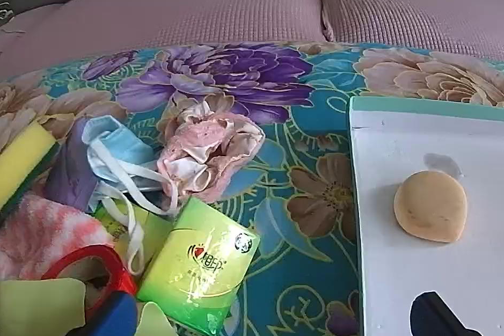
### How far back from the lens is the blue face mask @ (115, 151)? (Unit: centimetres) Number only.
18.3

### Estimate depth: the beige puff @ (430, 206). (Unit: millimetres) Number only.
182

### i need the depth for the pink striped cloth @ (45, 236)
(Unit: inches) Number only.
6.3

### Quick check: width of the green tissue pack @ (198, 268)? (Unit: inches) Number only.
1.8

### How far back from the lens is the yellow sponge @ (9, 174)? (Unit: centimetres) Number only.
16.0

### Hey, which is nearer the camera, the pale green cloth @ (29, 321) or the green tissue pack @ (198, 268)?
pale green cloth

